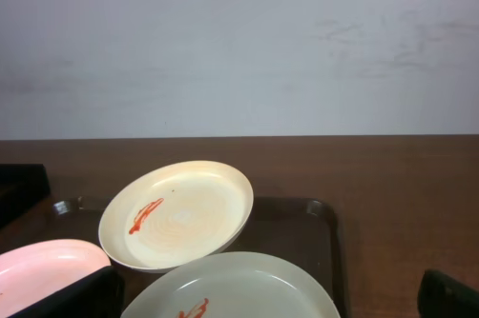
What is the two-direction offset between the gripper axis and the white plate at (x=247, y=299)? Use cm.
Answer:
left 2; down 16
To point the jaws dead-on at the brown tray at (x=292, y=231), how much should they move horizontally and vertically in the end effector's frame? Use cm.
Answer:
right 3; down 15
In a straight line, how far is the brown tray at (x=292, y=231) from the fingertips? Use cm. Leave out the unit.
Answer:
28
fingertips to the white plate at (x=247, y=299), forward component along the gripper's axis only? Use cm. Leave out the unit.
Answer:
14
